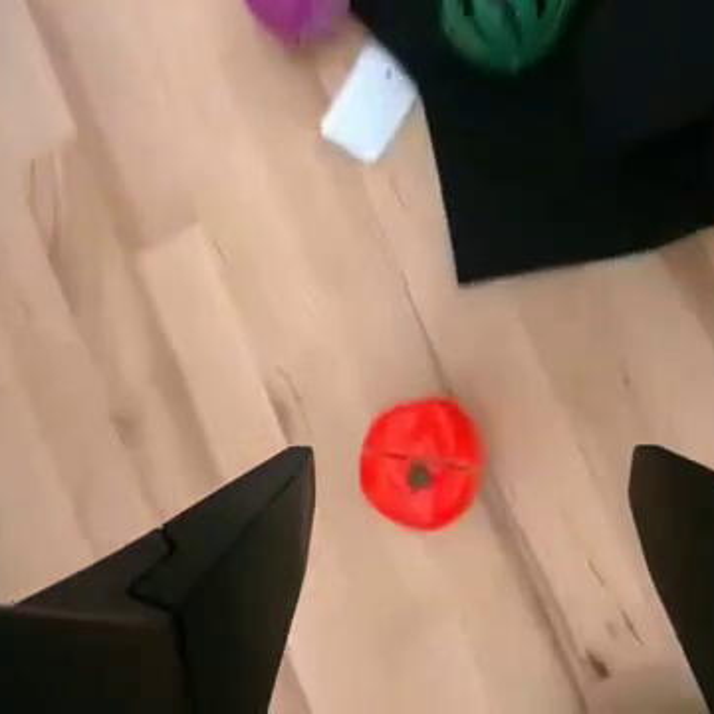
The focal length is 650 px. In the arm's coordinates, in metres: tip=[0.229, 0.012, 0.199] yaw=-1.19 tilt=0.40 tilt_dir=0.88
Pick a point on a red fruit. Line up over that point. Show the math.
Red fruit: pixel (421, 467)
Spot straight below the gripper: (531, 397)
Error right in the image ≈ -0.044 m
Error up in the image ≈ -0.027 m
Image right, in the arm's axes = (cos(yaw), sin(yaw)) = (cos(-1.19), sin(-1.19)) = (0.372, -0.928)
Image up, in the arm's axes = (-sin(yaw), cos(yaw)) = (0.928, 0.372)
Move = error right × image right + error up × image up = -0.044 × (0.372, -0.928) + (-0.027) × (0.928, 0.372) = (-0.041, 0.031) m
Target = tip + move = (0.229, 0.012) + (-0.041, 0.031) = (0.188, 0.043) m
Distance to move = √((-0.041)² + 0.031²) = 0.051 m
Lined up before the move (within 0.02 m)? 0.051 ≥ 0.02, so no
